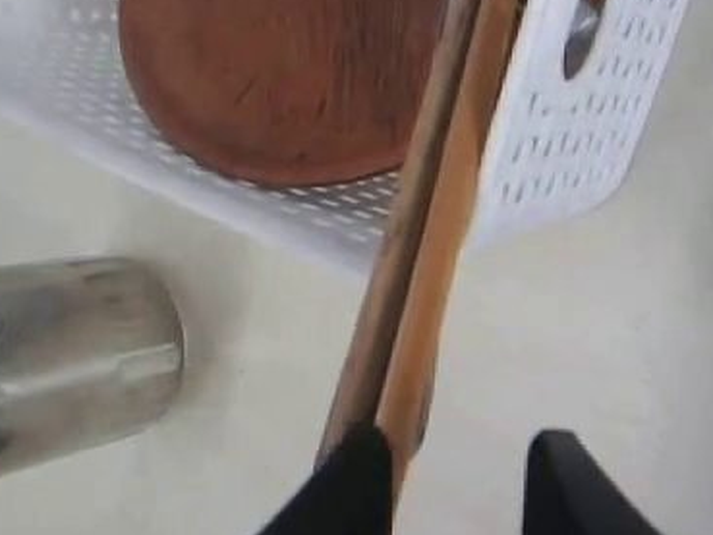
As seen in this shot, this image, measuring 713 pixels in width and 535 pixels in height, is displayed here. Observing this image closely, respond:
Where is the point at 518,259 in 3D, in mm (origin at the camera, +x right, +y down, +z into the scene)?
(46, -2, 266)

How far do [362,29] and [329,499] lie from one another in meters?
0.161

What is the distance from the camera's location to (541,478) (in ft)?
0.332

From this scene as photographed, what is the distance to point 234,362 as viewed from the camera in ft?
1.106

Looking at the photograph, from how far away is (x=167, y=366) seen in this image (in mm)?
335

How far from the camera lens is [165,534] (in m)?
0.367

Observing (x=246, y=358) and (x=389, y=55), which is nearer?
(x=389, y=55)

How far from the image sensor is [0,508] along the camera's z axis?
0.430 m

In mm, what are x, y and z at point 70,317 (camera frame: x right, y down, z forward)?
(-89, 16, 306)

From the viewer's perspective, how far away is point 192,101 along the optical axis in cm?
24.6

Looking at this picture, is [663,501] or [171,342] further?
[171,342]

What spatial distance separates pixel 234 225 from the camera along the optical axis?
0.677 ft

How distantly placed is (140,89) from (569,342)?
132 mm

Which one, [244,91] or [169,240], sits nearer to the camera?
[244,91]

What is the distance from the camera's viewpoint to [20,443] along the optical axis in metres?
0.294

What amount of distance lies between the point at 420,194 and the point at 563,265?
0.333 ft

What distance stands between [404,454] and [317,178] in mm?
85

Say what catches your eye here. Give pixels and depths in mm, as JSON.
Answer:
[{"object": "brown plate", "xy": [271, 16], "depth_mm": 250}]
